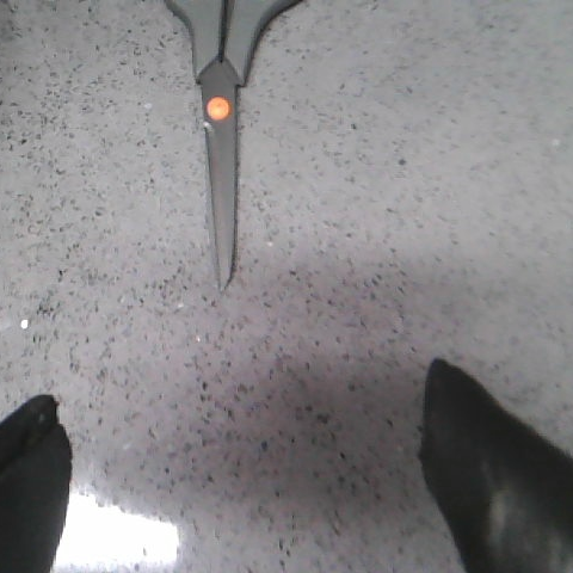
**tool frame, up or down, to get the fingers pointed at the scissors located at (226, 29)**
Up

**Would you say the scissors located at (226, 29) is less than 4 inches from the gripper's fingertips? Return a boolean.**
False

